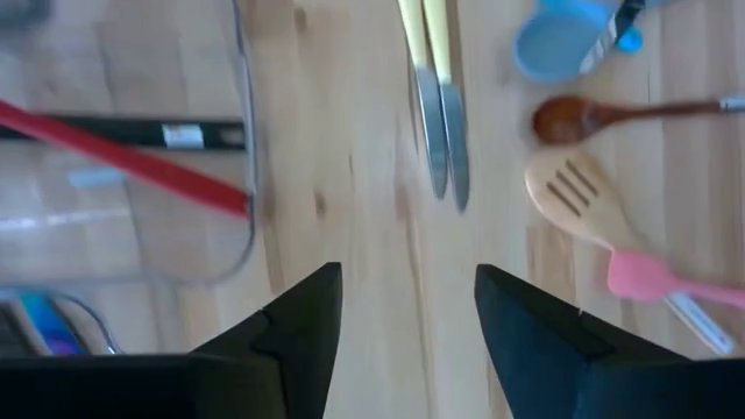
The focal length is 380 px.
Question: You're trying to reach the brown wooden spoon. Move left or right? Use a full sentence.
Answer: To reach the brown wooden spoon, the hand has to go right.

Question: Give the two-axis move, ignoring depth, that centers the gripper on the pink spatula seen at [643, 281]. Measure in centimeters. No need to be exact. Use a full sentence.
Answer: The end effector points straight at the pink spatula seen at [643, 281] after shifting 22 cm right and 11 cm down.

Question: Is the gripper currently to the right of the slotted wooden spatula seen at [570, 190], so that it must move left? Reply YES or NO.
Answer: NO.

Question: How far ahead along the tool axis is the brown wooden spoon from the TCP (centimeters)? No need to be exact. Use a full sentence.
Answer: The forward distance from the fingertips along the approach axis to the brown wooden spoon is 21 cm.

Question: Need depth of the pink spatula seen at [643, 281] from the camera. Measure in centimeters. No need to be exact. Use a full sentence.
Answer: The depth of the pink spatula seen at [643, 281] is 32 cm.

Question: Depth of the slotted wooden spatula seen at [570, 190] from the viewer (centimeters)? No need to be exact. Use a full sentence.
Answer: Seen from the camera, the slotted wooden spatula seen at [570, 190] lies at a depth of 32 cm.

